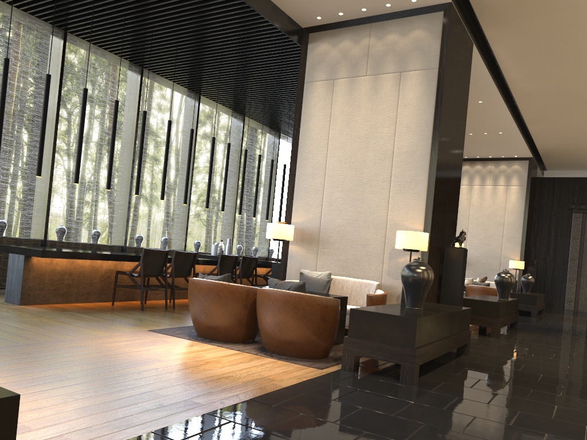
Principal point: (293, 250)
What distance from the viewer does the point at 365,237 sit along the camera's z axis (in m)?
6.64

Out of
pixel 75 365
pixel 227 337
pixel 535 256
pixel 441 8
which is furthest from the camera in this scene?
pixel 535 256

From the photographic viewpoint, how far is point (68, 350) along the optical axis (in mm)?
4013

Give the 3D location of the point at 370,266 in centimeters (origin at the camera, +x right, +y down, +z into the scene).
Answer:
(100, 21, 658)

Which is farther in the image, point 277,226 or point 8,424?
point 277,226

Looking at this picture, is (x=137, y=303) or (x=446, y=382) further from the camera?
(x=137, y=303)

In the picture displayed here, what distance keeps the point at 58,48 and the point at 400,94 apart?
5120 millimetres

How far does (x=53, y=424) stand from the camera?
8.01 feet

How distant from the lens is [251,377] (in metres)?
3.71

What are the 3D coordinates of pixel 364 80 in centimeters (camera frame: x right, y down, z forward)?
(95, -227, 678)

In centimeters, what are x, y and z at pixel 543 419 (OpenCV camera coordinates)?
(162, 110, 330)

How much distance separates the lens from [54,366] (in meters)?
3.50

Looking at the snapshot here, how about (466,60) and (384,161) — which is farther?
(466,60)

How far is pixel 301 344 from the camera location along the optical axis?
14.6 feet

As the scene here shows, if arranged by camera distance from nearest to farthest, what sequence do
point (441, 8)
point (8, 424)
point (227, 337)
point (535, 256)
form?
point (8, 424) → point (227, 337) → point (441, 8) → point (535, 256)

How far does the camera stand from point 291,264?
720cm

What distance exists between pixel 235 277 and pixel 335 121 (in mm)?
3044

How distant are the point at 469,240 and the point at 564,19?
842 centimetres

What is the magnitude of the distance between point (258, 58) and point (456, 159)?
3.49 m

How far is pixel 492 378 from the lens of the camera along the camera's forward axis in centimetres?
445

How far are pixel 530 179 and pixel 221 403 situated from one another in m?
13.1

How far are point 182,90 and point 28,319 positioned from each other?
6.03m

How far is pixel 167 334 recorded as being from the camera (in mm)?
5104
